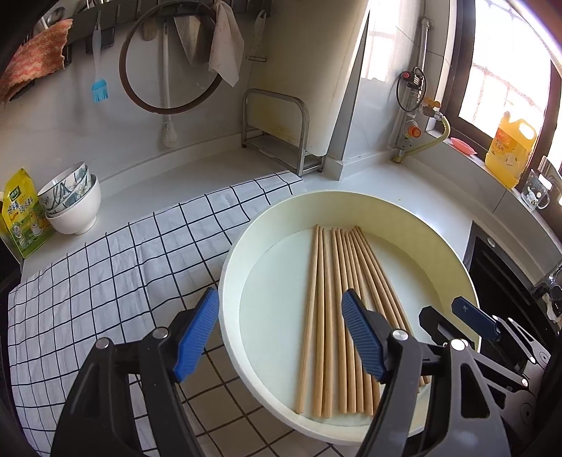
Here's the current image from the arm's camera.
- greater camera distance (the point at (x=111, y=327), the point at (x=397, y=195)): the point at (x=397, y=195)
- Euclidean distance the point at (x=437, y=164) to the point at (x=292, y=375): 664mm
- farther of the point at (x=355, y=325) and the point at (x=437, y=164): the point at (x=437, y=164)
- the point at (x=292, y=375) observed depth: 166mm
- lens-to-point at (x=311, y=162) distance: 452mm
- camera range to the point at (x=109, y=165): 338mm
